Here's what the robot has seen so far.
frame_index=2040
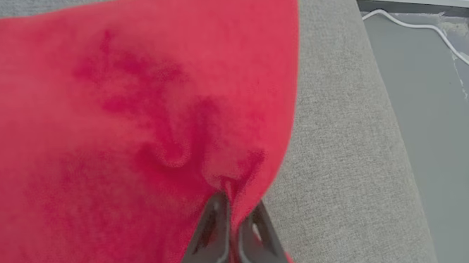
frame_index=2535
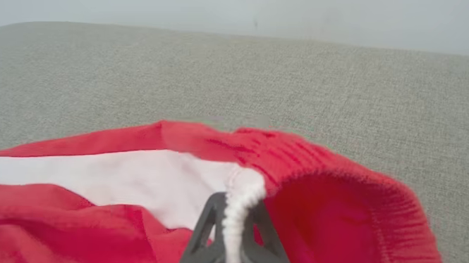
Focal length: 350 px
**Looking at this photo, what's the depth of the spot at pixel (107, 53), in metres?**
Approximately 0.346 m

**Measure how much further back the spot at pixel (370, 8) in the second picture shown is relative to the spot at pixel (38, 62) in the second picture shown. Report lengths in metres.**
Approximately 0.076 m

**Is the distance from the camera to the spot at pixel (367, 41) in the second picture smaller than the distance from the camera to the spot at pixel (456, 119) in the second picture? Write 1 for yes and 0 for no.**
0

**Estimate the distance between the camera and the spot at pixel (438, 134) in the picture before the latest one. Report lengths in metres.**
Approximately 0.702 m

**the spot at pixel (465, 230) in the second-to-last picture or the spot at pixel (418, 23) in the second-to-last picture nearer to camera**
The spot at pixel (465, 230) in the second-to-last picture

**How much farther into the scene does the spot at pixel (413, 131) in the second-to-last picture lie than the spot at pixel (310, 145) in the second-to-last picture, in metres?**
Approximately 0.488 m

